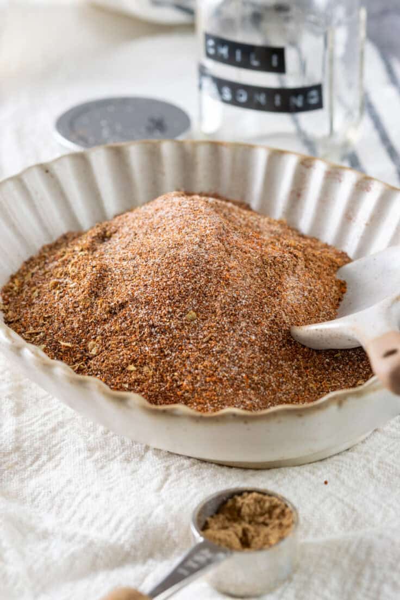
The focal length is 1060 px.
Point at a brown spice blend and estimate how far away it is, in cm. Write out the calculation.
Pixel: (250, 522)
Edges: (202, 530), (293, 514)
Apparent size = sqrt((293 - 202)^2 + (530 - 514)^2) = 92 px
Real size ≈ 2.2 cm
Distance = focal length * real size / apparent size = 1060 * 2.2 / 92 = 25.3 cm
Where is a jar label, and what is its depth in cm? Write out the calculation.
Pixel: (266, 95)
Edges: (201, 86), (322, 104)
Apparent size = sqrt((322 - 201)^2 + (104 - 86)^2) = 122 px
Real size ≈ 4.3 cm
Distance = focal length * real size / apparent size = 1060 * 4.3 / 122 = 37.4 cm
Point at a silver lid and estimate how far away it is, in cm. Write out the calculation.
Pixel: (120, 122)
Edges: (56, 127), (189, 117)
Apparent size = sqrt((189 - 56)^2 + (127 - 117)^2) = 133 px
Real size ≈ 4.9 cm
Distance = focal length * real size / apparent size = 1060 * 4.9 / 133 = 39.1 cm
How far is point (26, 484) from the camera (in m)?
0.275
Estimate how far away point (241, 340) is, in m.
0.277
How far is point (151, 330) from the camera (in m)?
0.281
